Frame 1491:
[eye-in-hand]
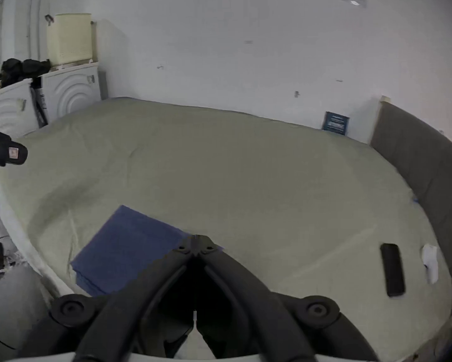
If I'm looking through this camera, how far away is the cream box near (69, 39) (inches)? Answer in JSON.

{"value_in": 27.4}

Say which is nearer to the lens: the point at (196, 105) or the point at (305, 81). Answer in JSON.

{"value": "point at (305, 81)"}

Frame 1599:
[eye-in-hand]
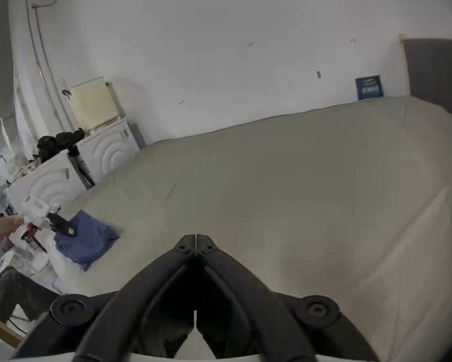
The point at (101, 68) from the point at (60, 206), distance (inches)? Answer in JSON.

{"value_in": 56.5}

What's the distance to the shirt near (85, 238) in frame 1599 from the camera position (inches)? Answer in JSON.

{"value_in": 18.2}

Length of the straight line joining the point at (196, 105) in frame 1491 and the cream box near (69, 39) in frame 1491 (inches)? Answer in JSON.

{"value_in": 48.9}

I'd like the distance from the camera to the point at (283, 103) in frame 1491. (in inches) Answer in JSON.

{"value_in": 41.4}

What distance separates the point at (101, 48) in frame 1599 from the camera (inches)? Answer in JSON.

{"value_in": 44.0}

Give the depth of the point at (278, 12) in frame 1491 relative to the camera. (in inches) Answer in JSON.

{"value_in": 28.1}

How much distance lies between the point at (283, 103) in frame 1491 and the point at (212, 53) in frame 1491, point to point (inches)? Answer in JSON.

{"value_in": 22.4}

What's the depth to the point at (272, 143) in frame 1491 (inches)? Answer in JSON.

{"value_in": 29.1}

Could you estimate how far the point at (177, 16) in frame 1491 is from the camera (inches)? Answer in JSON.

{"value_in": 32.2}

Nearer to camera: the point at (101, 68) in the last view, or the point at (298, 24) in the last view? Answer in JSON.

{"value": "point at (298, 24) in the last view"}

